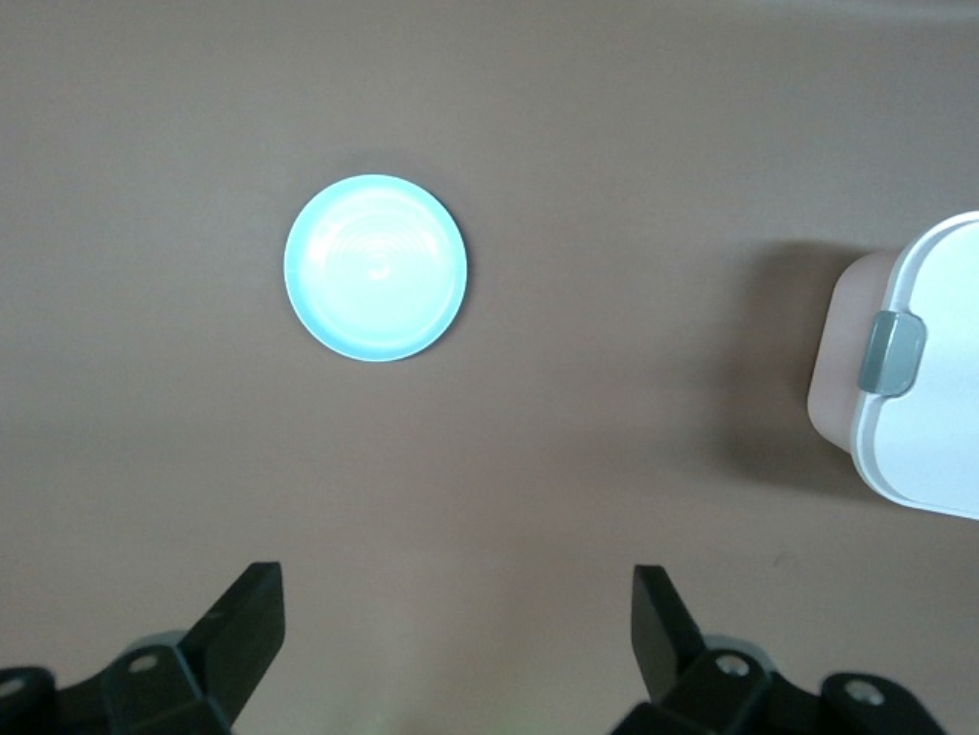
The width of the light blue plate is 7.2 in.
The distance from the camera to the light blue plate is 23.7 in.
